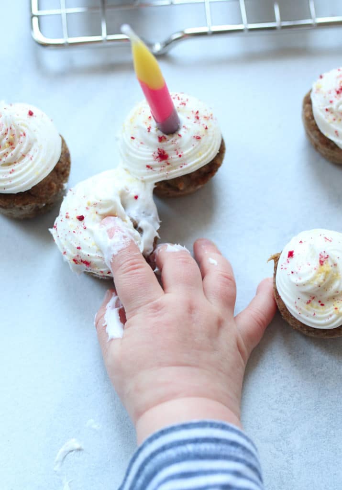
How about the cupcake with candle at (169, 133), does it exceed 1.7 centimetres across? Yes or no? Yes
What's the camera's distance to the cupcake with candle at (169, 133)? 31.4 centimetres
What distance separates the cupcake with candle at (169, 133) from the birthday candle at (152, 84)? 3.2 centimetres
